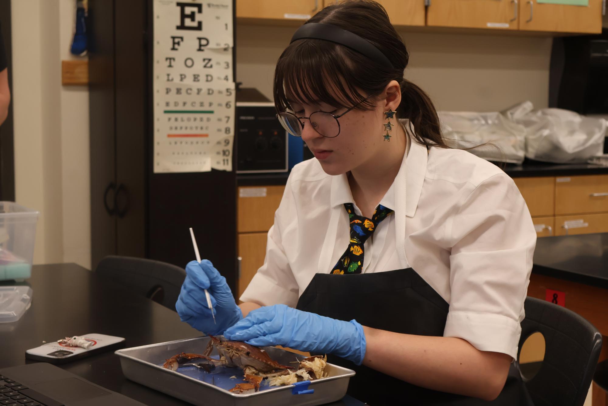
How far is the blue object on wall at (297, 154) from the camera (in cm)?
285.7
